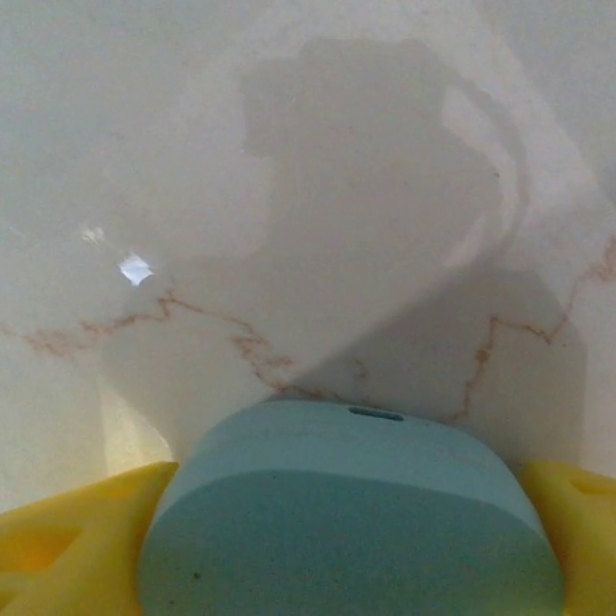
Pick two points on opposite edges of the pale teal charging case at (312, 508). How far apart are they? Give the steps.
True size ~ 5.0 cm
Endpoints: (157, 508), (533, 508)
Apparent size = 533 - 157 = 376 px
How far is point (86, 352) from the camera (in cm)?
8.5
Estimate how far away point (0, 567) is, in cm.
6.5
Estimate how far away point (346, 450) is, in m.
0.068
